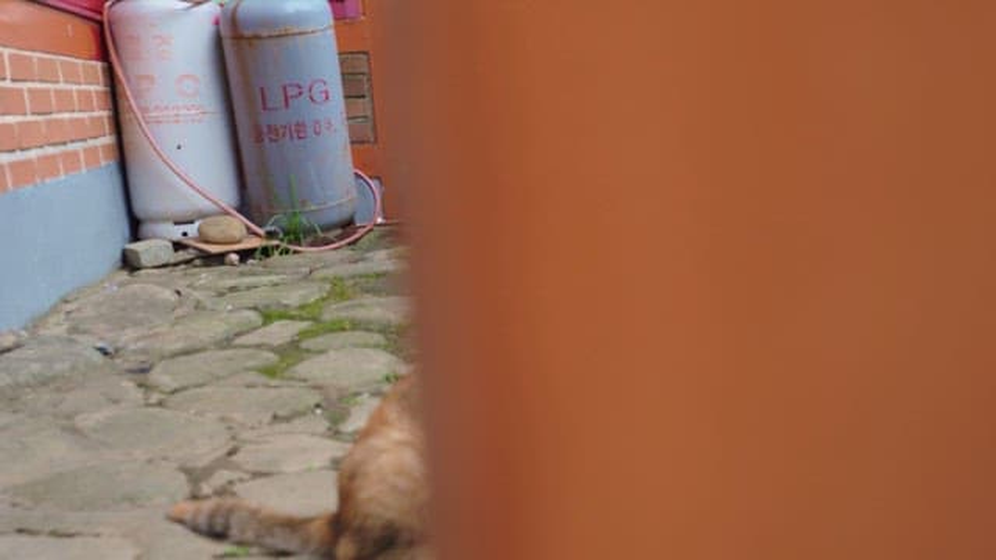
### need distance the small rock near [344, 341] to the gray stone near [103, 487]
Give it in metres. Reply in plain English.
The straight-line distance between the small rock near [344, 341] and the gray stone near [103, 487] is 0.948 metres.

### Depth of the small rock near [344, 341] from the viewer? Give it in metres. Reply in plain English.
The estimated depth of the small rock near [344, 341] from the camera is 3.402 metres.

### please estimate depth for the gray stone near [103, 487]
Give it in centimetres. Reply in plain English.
The z-distance from the camera to the gray stone near [103, 487] is 252.9 centimetres.

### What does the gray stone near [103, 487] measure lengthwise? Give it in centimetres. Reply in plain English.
The object referred to as the gray stone near [103, 487] is roughly 29.2 centimetres long.

